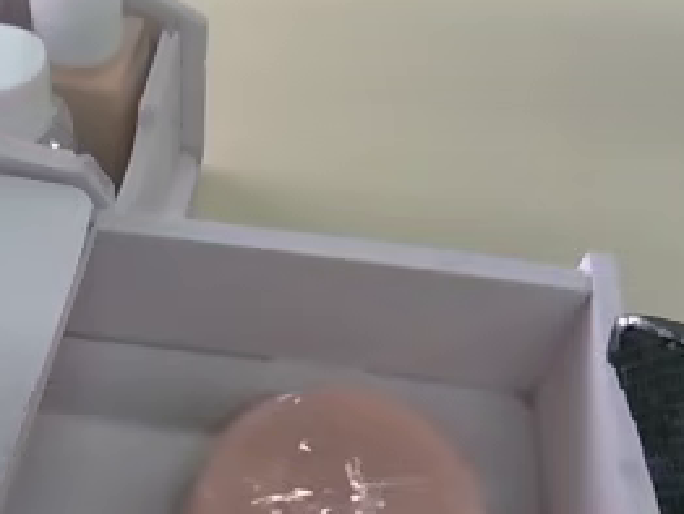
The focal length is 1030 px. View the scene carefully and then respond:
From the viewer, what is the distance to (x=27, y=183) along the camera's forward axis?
0.623 ft

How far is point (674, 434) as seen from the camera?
0.314 ft

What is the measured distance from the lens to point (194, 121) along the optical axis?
1.071 feet

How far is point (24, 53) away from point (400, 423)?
11.3 centimetres

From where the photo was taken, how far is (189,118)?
1.061ft

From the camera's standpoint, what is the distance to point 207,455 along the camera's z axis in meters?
0.211

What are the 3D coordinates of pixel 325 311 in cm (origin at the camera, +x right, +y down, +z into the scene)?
(-0.4, 1.1, 21.3)

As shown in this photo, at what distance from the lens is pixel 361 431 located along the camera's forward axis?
204 millimetres

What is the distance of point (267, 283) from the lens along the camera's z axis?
20.7cm

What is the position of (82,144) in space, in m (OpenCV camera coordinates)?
(-0.072, -0.031, 0.279)

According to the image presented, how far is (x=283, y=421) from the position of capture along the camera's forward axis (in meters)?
0.203

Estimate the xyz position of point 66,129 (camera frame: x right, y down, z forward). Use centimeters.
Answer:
(-6.8, -3.2, 24.8)

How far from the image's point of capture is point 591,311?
20.7cm
